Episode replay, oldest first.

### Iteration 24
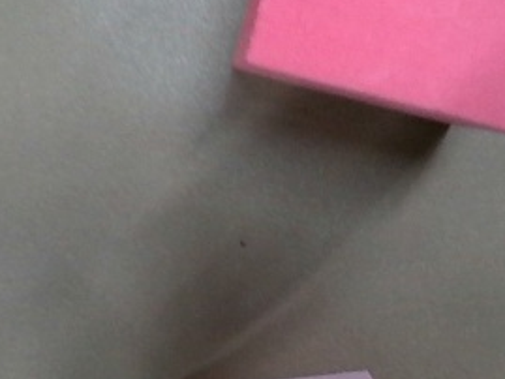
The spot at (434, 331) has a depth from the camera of 199mm.

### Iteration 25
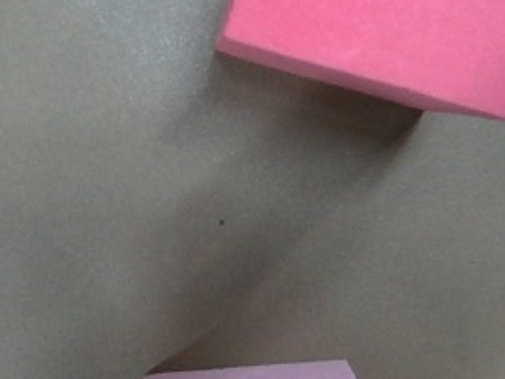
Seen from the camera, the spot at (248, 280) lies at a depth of 201mm.
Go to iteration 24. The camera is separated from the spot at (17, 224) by 190mm.
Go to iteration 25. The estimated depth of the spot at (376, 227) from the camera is 201mm.
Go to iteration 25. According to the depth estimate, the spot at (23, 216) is 195mm from the camera.
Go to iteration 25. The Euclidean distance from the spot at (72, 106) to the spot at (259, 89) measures 49mm.
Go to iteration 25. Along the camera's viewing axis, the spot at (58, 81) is 191mm out.
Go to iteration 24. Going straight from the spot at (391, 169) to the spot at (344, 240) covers 22mm.
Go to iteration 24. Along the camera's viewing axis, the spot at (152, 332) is 196mm out.
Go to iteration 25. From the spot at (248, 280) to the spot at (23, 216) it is 63mm.
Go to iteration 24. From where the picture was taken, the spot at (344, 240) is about 195mm away.
